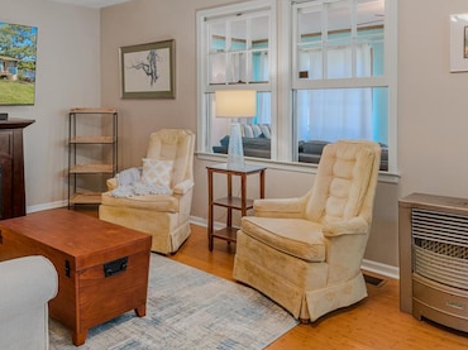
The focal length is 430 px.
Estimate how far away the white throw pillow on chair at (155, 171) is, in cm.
405.5
